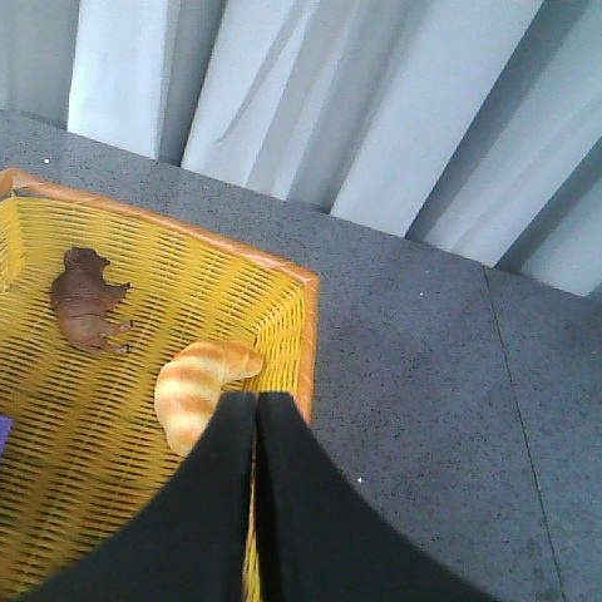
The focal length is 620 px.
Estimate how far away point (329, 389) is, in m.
0.556
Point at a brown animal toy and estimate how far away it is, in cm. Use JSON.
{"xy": [82, 297], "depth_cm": 49.1}
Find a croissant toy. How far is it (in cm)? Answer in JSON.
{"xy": [191, 379], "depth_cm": 46.0}
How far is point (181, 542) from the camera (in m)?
0.066
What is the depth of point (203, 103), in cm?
65.9
